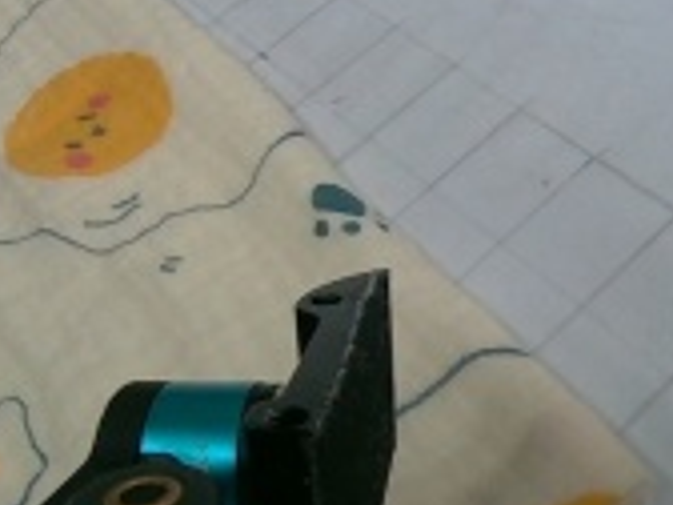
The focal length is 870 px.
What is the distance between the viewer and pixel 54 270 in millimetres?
173

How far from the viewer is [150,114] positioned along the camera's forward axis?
0.18m

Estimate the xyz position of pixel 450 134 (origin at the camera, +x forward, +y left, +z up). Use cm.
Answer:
(16.8, -2.2, 2.3)

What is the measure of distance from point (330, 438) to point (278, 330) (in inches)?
2.92

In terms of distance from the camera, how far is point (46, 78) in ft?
0.66

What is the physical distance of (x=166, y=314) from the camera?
0.16 m

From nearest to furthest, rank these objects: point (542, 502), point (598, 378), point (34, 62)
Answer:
point (542, 502), point (598, 378), point (34, 62)

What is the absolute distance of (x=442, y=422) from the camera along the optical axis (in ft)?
0.40

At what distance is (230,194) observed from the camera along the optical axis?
16.4 centimetres

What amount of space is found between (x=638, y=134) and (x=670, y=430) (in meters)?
0.06

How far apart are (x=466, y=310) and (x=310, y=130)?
63 mm

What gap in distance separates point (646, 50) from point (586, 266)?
0.05 meters

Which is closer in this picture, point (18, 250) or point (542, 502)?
point (542, 502)

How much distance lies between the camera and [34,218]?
0.18m

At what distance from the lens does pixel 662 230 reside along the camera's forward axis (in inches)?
5.55

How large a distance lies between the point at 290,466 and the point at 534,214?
0.10m

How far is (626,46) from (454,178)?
0.143 ft

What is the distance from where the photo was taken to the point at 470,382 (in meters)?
0.12

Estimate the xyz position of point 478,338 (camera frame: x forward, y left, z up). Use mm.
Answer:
(128, -21, -13)

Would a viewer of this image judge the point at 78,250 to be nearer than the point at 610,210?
No

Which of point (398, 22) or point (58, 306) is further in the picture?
point (398, 22)

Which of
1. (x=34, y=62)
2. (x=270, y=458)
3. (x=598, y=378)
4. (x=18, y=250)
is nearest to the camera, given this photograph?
(x=270, y=458)

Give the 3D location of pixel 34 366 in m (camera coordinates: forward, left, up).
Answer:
(0.163, 0.052, -0.021)
